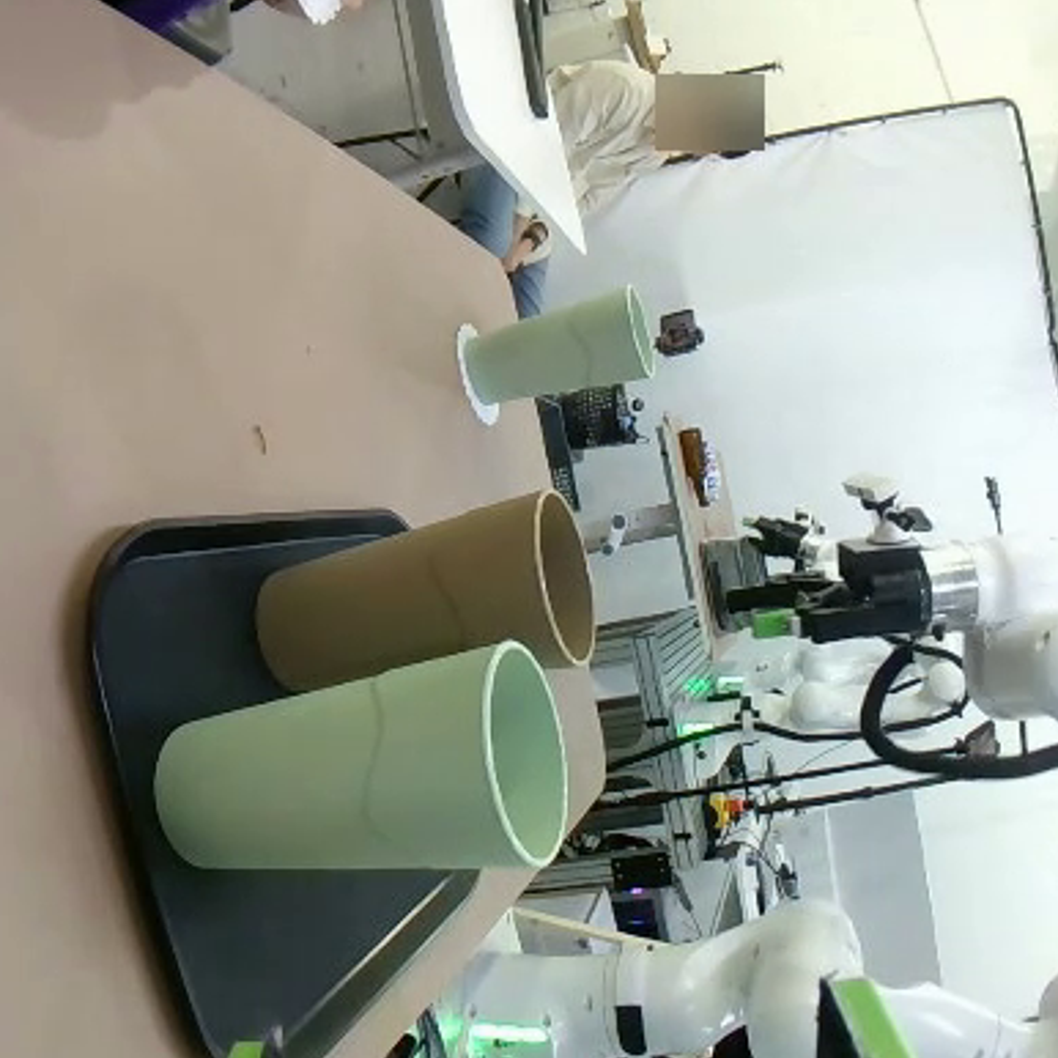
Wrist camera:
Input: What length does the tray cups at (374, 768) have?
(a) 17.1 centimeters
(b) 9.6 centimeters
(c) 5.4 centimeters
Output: (a)
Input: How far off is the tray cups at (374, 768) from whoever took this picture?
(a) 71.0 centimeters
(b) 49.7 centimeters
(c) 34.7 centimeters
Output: (c)
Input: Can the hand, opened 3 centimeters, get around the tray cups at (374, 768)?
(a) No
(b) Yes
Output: (a)
